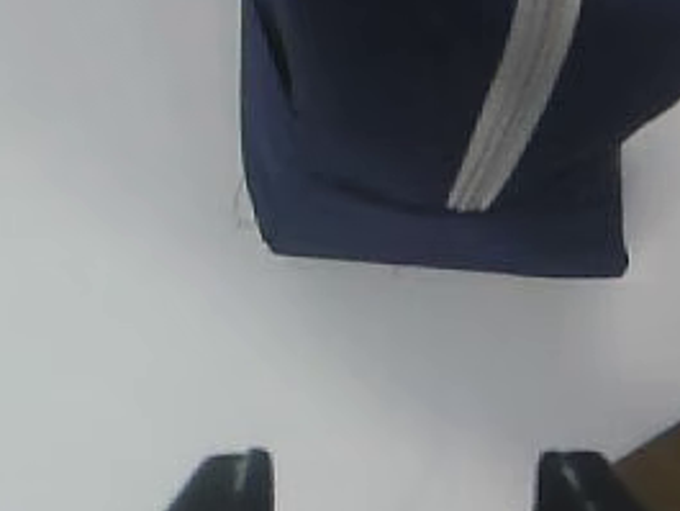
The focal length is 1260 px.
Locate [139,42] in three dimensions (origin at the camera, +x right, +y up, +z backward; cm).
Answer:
(-8.0, 8.6, -50.7)

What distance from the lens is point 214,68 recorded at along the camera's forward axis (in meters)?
0.502

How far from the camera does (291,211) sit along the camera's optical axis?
0.430 m

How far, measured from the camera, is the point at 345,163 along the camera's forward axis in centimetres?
38.0

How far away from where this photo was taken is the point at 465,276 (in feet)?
1.541

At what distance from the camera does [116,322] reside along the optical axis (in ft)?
1.553

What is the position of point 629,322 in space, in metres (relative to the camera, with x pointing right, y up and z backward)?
(0.107, -0.024, -0.462)

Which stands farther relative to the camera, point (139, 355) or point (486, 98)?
point (139, 355)

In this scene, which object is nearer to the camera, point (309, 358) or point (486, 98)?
point (486, 98)

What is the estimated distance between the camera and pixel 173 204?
48.6 centimetres

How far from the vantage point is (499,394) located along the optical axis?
45.7 cm

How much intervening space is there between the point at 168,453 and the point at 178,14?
0.177m

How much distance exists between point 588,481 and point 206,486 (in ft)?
0.108

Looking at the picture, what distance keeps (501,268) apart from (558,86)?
0.145 metres

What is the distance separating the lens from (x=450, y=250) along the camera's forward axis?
42.1cm

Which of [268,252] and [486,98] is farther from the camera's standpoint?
[268,252]

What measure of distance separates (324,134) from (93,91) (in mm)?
165

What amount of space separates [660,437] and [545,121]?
7.22 inches

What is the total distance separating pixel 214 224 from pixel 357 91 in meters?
0.163

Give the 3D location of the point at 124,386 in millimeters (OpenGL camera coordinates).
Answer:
(-79, -48, -466)

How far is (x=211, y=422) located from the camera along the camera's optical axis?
460 mm
